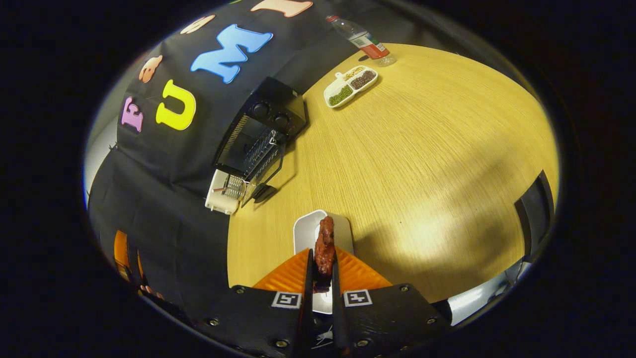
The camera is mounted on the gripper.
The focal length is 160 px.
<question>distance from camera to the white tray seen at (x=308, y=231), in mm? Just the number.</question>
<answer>222</answer>
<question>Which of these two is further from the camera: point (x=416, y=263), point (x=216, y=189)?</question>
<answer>point (x=216, y=189)</answer>
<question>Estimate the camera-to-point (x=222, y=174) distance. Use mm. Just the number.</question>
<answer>674</answer>
